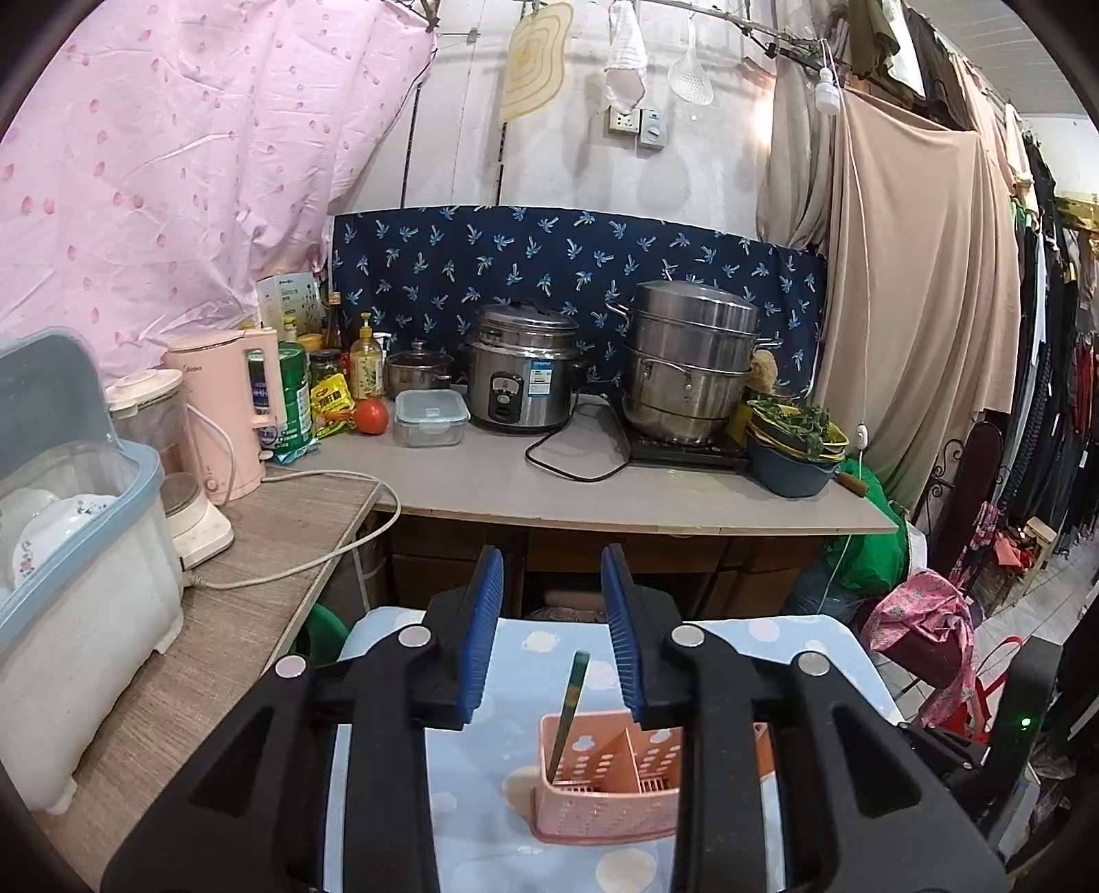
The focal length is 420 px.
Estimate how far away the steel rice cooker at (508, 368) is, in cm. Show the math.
True span: about 24.0 cm
Edge pixels: (468, 365), (576, 373)
Span in the image = sqrt((576 - 468)^2 + (373 - 365)^2) = 108 px
Depth = focal length * true span / span in the image = 420 * 24.0 / 108 = 93.3 cm
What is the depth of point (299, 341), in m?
0.901
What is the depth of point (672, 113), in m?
0.957
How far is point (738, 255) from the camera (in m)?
1.031
